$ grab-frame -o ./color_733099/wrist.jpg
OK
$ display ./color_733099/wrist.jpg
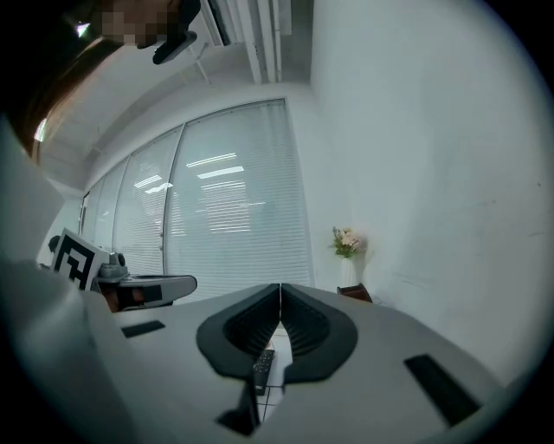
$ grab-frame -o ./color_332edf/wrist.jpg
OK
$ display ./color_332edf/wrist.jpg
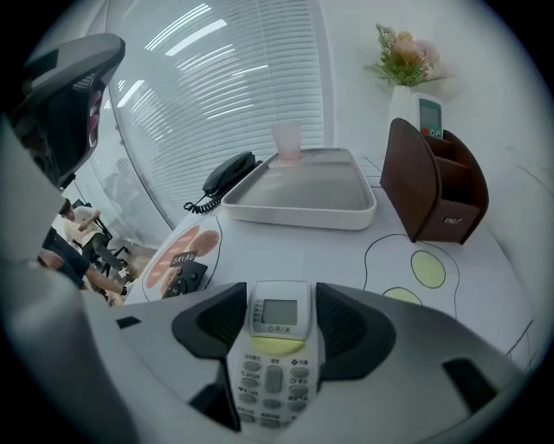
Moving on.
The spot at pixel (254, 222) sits 189 millimeters from the camera.
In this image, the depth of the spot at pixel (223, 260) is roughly 148 millimeters.
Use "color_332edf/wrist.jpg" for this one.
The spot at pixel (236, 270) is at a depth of 135 millimeters.
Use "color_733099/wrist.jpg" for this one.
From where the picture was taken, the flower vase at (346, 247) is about 600 millimeters away.
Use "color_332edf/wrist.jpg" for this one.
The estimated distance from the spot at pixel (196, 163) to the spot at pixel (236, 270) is 591 millimeters.
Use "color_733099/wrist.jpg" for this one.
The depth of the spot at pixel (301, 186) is 800 millimeters.
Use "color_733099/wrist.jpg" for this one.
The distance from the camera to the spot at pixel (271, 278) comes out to 745 millimeters.
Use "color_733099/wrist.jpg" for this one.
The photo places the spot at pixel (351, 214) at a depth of 732 millimeters.
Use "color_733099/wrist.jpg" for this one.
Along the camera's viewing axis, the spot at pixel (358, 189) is 630 millimeters out.
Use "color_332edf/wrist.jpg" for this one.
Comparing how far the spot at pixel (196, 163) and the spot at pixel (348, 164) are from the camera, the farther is the spot at pixel (196, 163).
